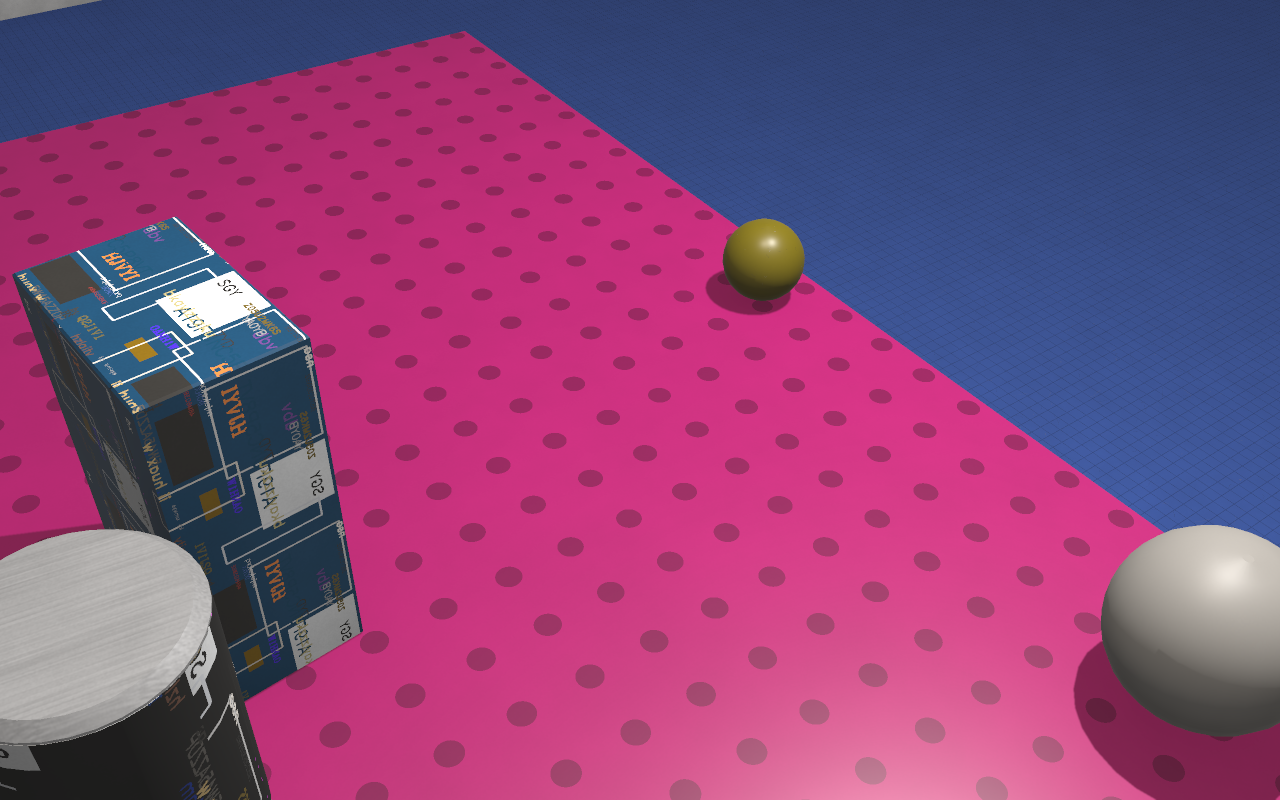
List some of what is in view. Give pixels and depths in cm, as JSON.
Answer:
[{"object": "ball", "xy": [763, 259], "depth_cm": 61.3}]

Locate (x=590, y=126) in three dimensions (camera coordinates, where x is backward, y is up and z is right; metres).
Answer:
(-0.788, 0.178, -0.032)

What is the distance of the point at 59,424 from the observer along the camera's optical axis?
0.55 metres

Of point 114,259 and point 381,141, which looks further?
point 381,141

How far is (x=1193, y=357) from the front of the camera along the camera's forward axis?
1.64 m

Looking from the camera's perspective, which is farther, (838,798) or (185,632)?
(838,798)

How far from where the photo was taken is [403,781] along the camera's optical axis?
0.42m

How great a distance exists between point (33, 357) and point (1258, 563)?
54.0 centimetres

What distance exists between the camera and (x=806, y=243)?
6.015 feet

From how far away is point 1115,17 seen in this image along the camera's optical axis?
100.20 inches

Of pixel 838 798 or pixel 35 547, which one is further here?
pixel 838 798

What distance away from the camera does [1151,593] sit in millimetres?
415

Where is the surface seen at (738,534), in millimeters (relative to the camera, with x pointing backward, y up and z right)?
(-512, -57, 42)

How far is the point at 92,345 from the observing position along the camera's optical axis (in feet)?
1.20

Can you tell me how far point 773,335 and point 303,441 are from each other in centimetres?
29.1

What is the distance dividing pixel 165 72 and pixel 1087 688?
2155mm

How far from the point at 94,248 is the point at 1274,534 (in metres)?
1.36

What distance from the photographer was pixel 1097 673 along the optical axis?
1.514ft
